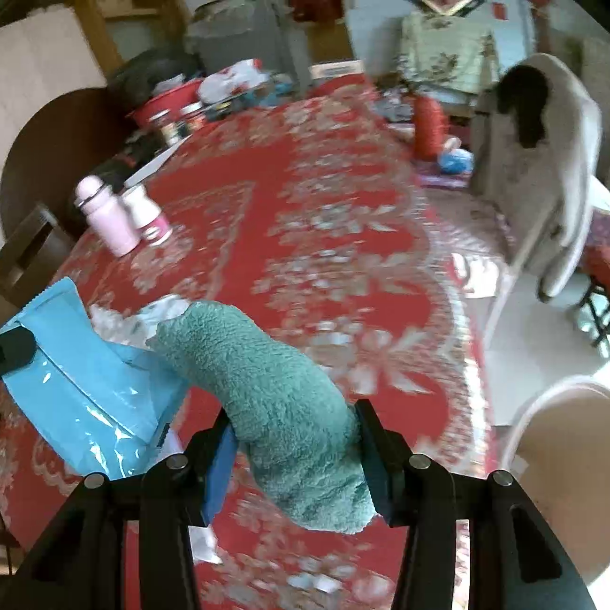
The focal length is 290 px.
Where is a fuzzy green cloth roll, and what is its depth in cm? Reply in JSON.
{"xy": [270, 390], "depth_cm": 9.7}
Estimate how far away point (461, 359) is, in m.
0.221
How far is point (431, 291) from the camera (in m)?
0.266
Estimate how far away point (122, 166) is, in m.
0.885
